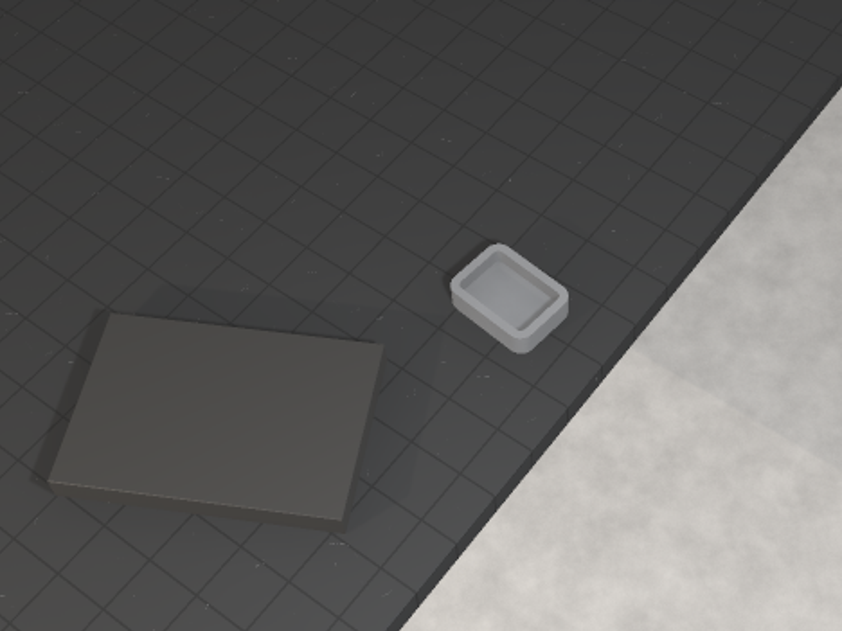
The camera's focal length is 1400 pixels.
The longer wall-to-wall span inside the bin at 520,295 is 7.2 centimeters.
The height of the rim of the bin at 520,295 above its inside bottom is 1.5 centimeters.
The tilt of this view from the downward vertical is 35 deg.
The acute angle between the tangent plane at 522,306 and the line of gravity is 90 deg.
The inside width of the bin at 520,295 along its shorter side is 5.0 centimeters.
